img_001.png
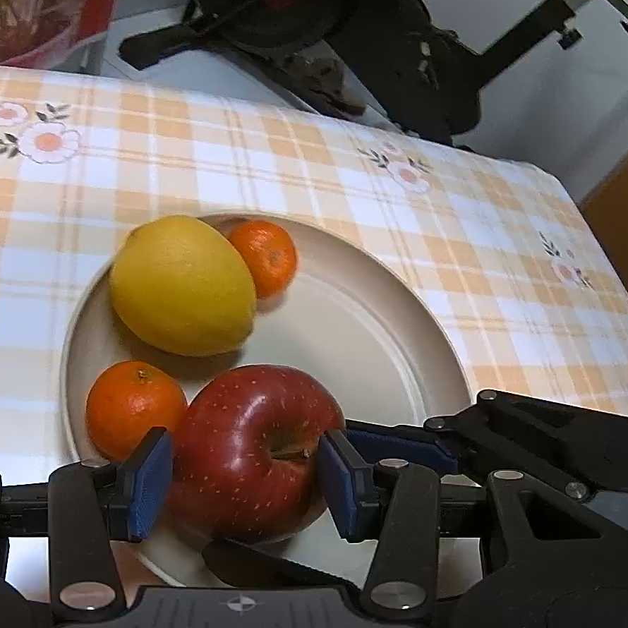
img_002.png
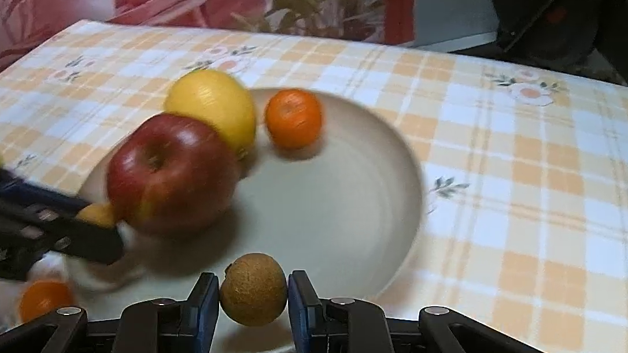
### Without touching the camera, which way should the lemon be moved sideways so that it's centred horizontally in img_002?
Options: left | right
right

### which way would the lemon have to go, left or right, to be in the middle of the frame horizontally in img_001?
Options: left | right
right

